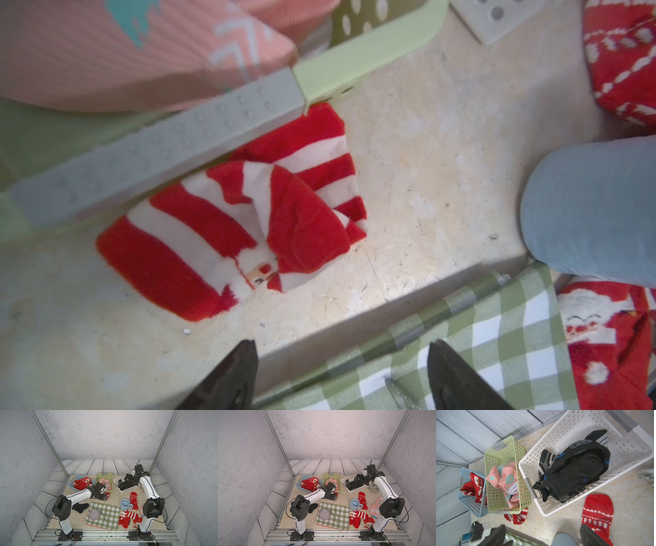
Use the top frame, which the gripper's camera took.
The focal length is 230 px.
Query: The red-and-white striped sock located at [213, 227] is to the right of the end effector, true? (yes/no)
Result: No
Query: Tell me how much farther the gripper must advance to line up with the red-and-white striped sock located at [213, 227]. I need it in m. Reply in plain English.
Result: The remaining forward travel before the fingers are even with the red-and-white striped sock located at [213, 227] is 0.046 m.
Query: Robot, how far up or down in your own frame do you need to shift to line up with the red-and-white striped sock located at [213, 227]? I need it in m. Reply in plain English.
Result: The up/down offset of the red-and-white striped sock located at [213, 227] from the tool axis, in the gripper's frame, is 0.028 m up.
